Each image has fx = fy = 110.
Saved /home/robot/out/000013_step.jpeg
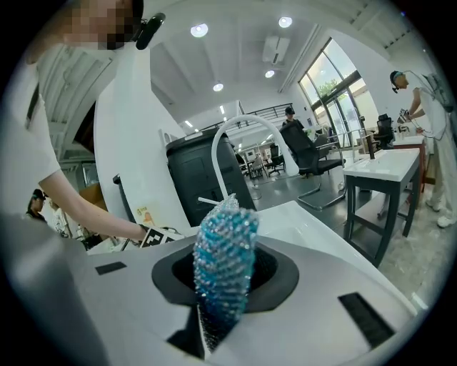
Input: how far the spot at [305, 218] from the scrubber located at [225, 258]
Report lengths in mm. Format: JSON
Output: {"answer_mm": 330}
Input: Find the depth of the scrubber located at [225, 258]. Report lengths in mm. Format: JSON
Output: {"answer_mm": 61}
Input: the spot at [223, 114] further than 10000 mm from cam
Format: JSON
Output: {"answer": false}
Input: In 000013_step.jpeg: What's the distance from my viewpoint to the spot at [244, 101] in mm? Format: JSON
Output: {"answer_mm": 4809}
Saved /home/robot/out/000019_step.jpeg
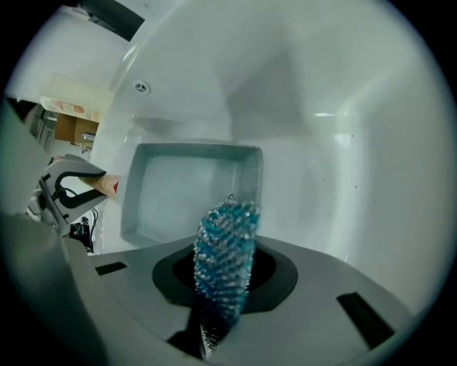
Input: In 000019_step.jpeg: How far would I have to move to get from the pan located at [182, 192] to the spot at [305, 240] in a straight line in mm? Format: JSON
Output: {"answer_mm": 190}
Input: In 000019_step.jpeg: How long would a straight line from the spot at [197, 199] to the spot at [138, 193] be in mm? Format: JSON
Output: {"answer_mm": 110}
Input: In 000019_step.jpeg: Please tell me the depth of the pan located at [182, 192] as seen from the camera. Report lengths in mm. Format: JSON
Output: {"answer_mm": 158}
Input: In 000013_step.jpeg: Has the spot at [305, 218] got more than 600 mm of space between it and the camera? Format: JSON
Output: {"answer": false}
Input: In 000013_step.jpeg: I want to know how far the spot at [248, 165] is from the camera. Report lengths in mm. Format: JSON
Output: {"answer_mm": 3942}
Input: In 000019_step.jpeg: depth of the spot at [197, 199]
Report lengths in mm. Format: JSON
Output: {"answer_mm": 154}
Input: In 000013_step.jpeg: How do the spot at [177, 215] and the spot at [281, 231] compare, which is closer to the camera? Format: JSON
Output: {"answer": "spot at [281, 231]"}
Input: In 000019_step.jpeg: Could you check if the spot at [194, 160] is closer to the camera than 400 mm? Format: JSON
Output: {"answer": true}
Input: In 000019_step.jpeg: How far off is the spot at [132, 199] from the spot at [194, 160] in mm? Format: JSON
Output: {"answer_mm": 126}
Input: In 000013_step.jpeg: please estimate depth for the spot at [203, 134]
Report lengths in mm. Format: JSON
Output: {"answer_mm": 714}
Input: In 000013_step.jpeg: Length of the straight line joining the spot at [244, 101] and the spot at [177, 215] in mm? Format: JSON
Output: {"answer_mm": 6087}
